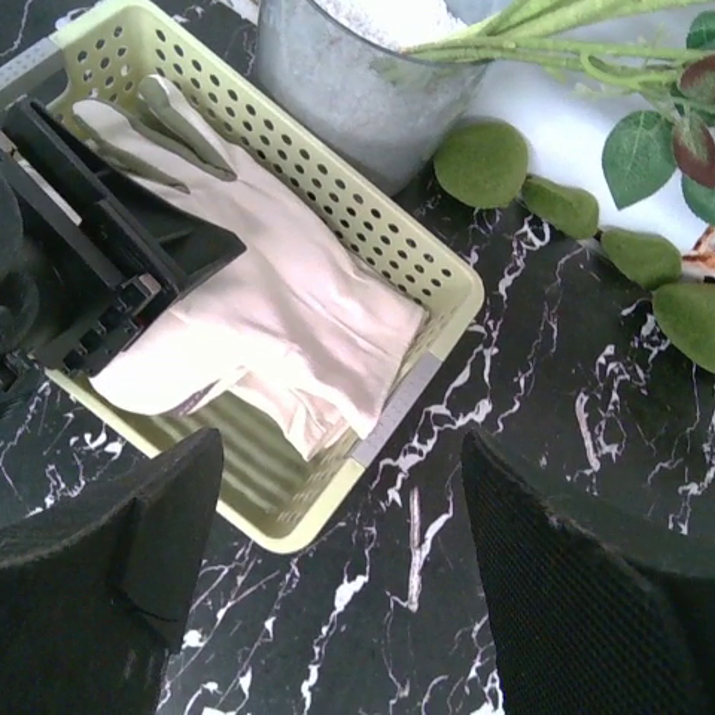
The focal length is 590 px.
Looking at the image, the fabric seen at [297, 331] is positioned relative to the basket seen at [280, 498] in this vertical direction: up.
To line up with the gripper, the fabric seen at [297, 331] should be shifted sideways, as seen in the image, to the right.
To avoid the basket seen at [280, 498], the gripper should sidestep right.
